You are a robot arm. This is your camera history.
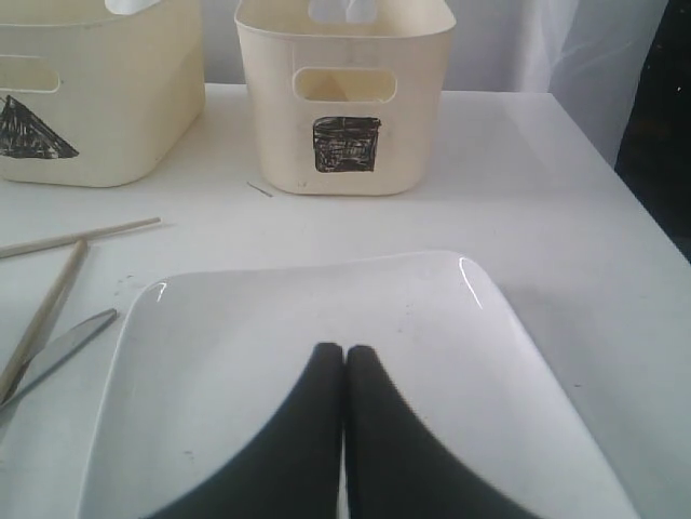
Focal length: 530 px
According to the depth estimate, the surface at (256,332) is 0.350 m from the camera.
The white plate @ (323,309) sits 0.368 m from the camera.
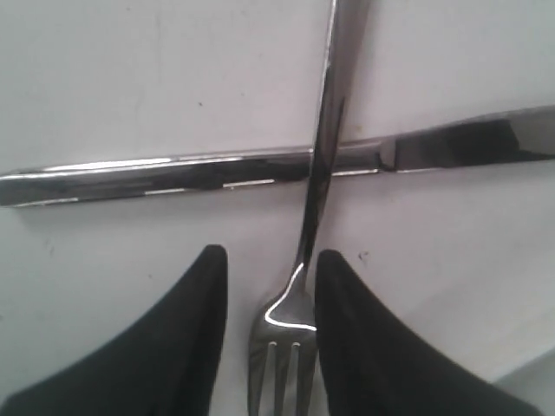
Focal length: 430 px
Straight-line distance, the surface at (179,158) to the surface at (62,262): 0.051 m.
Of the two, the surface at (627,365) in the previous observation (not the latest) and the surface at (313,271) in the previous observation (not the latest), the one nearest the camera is the surface at (627,365) in the previous observation (not the latest).
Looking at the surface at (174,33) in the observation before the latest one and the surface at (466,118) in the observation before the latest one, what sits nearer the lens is the surface at (174,33) in the observation before the latest one.
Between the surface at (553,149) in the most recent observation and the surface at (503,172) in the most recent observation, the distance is 0.018 m.
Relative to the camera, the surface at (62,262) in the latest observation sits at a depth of 0.139 m.
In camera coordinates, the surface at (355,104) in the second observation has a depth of 0.137 m.
